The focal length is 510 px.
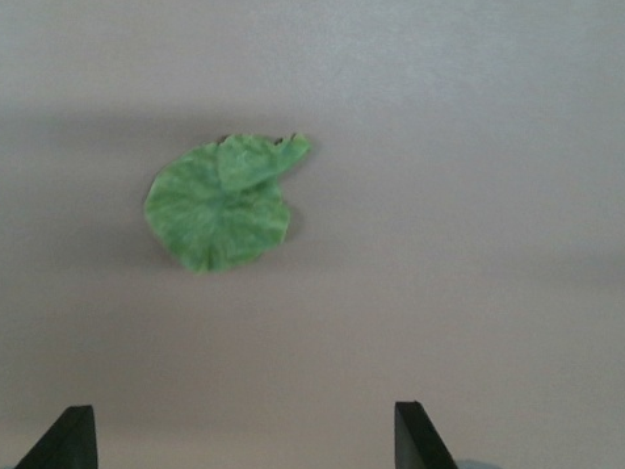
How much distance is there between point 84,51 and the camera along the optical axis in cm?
37.3

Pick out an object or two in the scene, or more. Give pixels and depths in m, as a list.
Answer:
- crinkled green lettuce (219,202): 0.409 m

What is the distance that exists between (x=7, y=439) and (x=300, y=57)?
44.6 cm

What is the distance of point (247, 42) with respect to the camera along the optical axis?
37.7 centimetres

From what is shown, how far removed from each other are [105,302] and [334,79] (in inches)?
10.61

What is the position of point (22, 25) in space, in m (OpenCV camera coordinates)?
(-0.219, -0.158, 0.366)

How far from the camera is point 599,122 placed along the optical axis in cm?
40.1

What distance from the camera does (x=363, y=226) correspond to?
421 mm

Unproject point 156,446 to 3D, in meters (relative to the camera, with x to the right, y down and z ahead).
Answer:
(-0.149, 0.202, 0.478)

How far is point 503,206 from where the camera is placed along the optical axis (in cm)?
41.9

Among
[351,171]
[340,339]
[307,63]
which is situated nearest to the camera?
[307,63]

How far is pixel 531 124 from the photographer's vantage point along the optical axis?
0.40 meters

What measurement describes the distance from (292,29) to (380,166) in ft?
0.41

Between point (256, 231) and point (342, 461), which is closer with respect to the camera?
point (256, 231)

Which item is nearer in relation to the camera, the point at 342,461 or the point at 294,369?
the point at 294,369

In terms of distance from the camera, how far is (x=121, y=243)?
0.42m

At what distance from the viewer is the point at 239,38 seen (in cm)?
37.5

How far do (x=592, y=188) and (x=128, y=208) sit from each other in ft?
1.23
